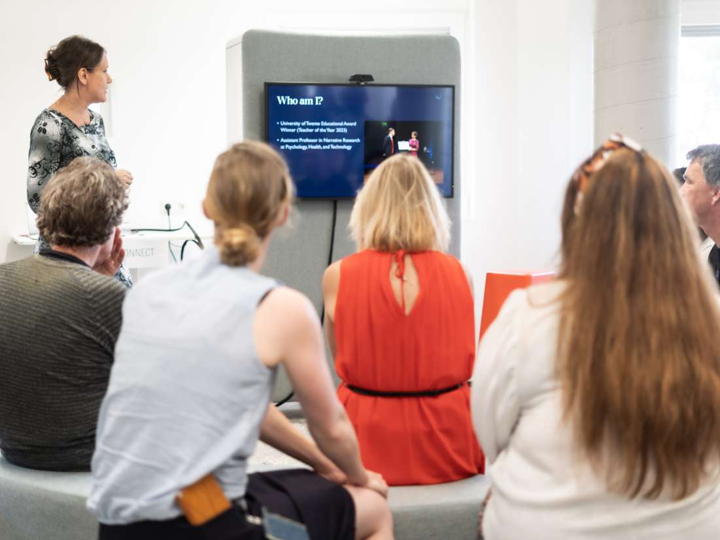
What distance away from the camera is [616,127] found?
15.8ft

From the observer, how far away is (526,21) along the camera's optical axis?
6.39 m

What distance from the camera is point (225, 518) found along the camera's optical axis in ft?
4.84

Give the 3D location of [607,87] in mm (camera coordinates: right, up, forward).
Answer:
(1321, 975, 4827)

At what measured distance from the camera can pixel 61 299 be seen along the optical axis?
211 cm

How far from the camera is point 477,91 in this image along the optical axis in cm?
650

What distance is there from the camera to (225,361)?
4.74 feet

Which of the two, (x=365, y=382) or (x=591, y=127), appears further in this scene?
(x=591, y=127)

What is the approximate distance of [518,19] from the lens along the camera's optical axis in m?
6.44

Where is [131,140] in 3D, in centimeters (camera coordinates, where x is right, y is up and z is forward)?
(-158, 89, 622)

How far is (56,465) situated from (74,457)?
6 cm

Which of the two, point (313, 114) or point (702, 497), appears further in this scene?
point (313, 114)

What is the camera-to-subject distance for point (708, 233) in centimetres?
323

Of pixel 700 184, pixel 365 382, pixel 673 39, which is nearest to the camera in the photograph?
pixel 365 382

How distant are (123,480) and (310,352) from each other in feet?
1.21

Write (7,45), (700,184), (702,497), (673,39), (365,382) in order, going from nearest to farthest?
(702,497), (365,382), (700,184), (673,39), (7,45)

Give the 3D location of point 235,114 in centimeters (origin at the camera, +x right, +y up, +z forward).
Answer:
(-52, 66, 381)

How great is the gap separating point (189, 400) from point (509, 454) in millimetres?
565

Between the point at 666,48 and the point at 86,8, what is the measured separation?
376 centimetres

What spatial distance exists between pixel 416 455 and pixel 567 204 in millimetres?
1065

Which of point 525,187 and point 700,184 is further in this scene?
point 525,187

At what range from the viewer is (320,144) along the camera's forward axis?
3.68 m

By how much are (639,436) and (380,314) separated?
3.14ft
